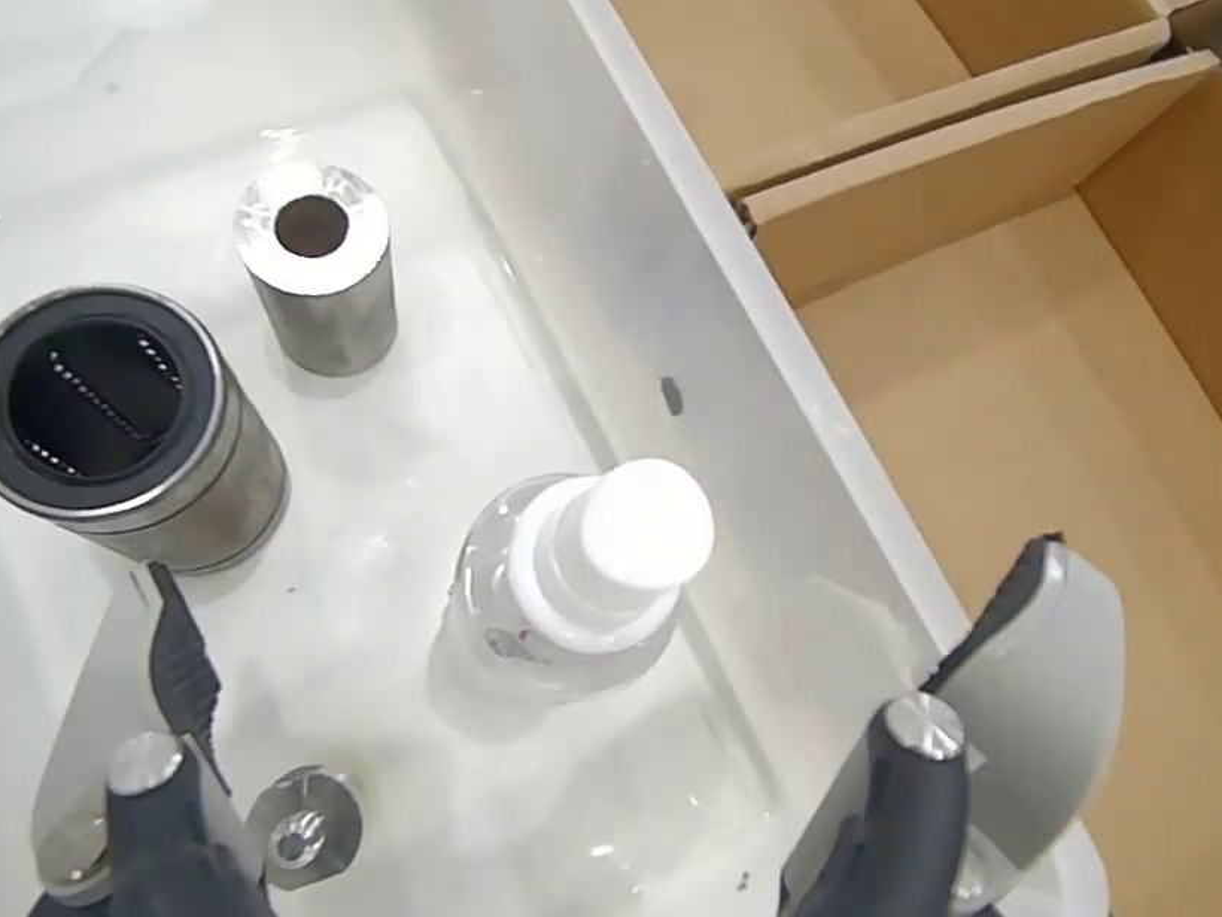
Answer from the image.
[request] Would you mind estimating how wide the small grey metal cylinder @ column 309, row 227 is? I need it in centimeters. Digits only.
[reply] 3.4
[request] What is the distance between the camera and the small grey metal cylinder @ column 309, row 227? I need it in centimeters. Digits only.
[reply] 18.4
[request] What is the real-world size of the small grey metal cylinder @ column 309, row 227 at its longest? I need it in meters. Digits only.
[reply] 0.058
